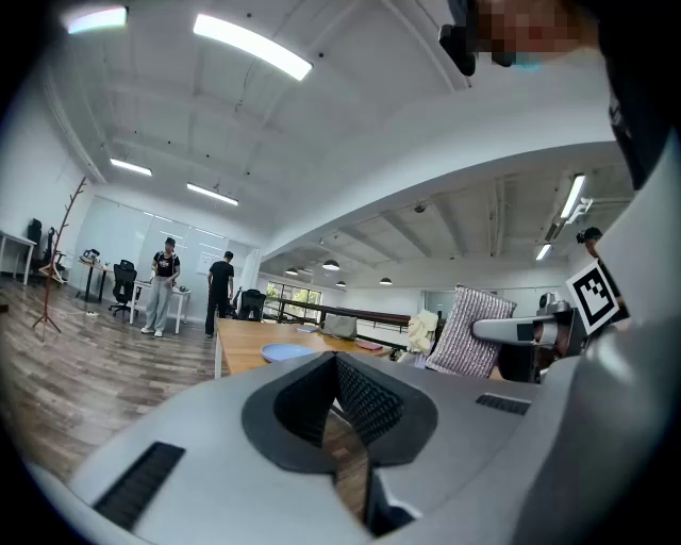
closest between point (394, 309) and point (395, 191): Point (395, 191)
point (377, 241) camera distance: 5.31m
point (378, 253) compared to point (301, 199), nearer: Point (301, 199)
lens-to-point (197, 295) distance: 3.13m
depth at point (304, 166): 2.99m
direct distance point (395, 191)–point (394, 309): 5.29m
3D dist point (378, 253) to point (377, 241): 0.91m
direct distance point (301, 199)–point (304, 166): 0.72m
